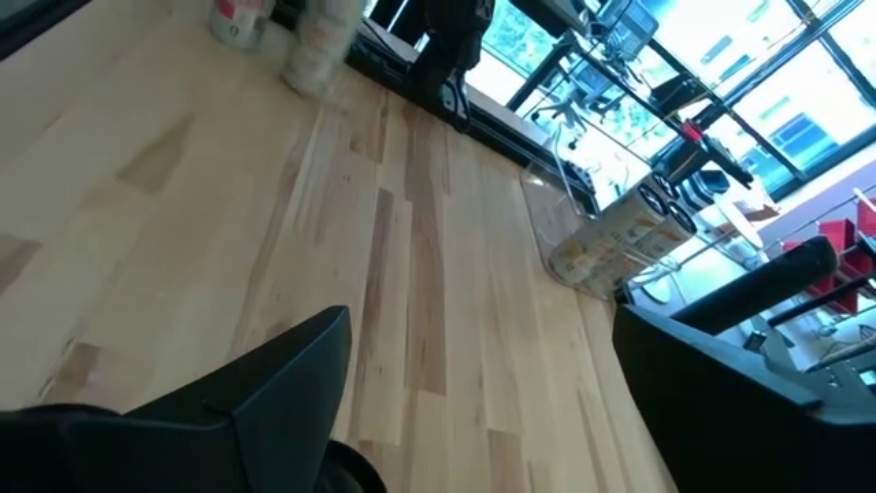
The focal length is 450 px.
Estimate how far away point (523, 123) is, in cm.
89.6
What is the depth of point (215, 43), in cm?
48.9
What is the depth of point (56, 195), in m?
0.30
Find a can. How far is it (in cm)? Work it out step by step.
Location: (248, 26)
Opposite edges: (210, 24), (266, 24)
Apparent size = 266 - 210 = 56 px
Real size ≈ 5.9 cm
Distance = focal length × real size / apparent size = 450 × 5.9 / 56 = 47.4 cm
